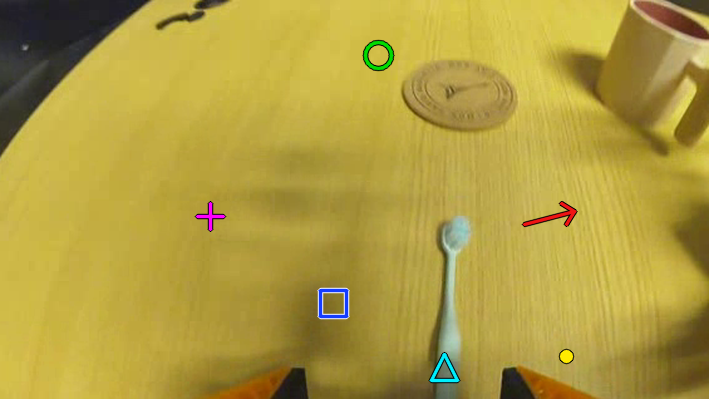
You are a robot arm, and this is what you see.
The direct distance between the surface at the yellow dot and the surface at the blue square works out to 12 centimetres.
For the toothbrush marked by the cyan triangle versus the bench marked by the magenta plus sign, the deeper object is the bench.
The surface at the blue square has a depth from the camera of 20 centimetres.
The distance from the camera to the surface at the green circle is 33 centimetres.
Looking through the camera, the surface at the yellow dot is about 17 centimetres away.
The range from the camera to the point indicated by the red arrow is 22 centimetres.
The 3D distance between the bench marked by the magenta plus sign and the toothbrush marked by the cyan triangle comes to 17 centimetres.
